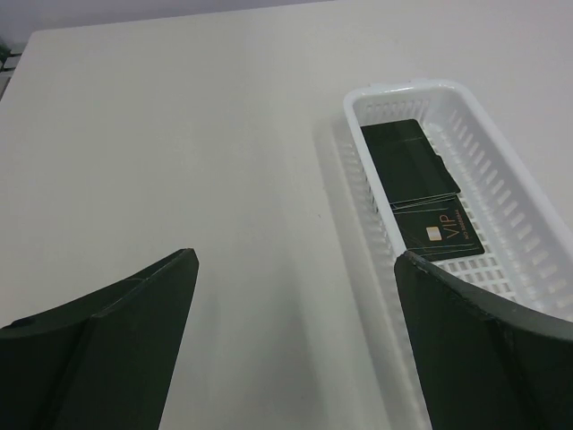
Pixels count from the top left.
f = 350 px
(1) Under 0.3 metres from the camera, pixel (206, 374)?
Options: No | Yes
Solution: Yes
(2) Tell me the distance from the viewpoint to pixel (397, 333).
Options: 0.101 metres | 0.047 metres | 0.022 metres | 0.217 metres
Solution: 0.217 metres
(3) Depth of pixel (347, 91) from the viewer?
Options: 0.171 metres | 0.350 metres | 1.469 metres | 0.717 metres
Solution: 0.350 metres
